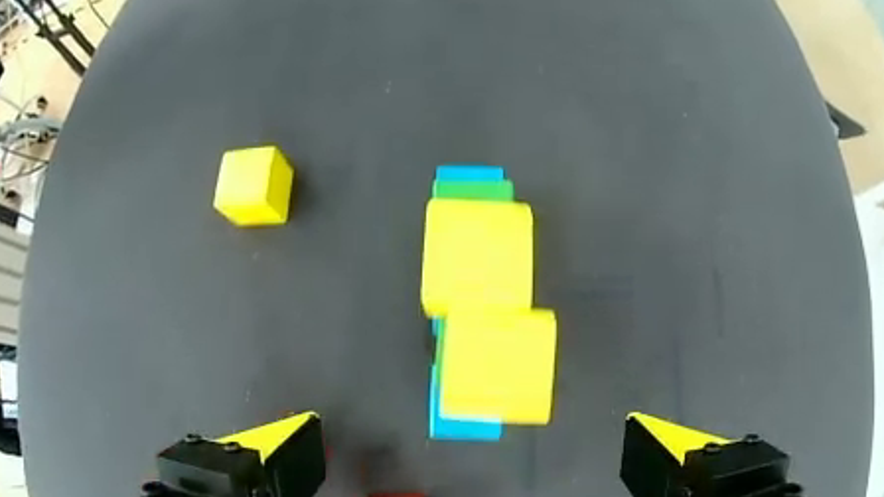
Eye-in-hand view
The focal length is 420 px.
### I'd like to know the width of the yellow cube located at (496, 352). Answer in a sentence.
The yellow cube located at (496, 352) is approximately 3.0 centimetres in width.

